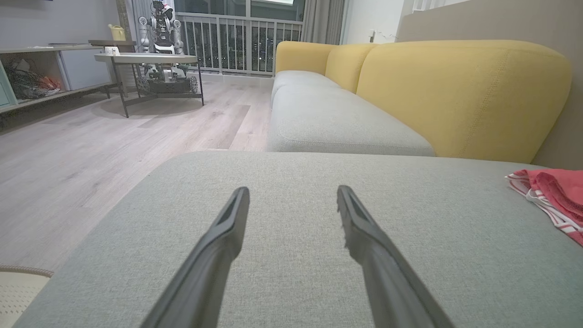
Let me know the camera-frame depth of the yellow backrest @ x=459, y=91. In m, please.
0.708 m

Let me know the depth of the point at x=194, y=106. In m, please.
2.109 m

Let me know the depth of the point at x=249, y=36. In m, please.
3.333 m

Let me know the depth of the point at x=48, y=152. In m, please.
1.184 m

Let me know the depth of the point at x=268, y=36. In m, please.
3.367 m

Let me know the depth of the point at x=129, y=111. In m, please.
1.873 m

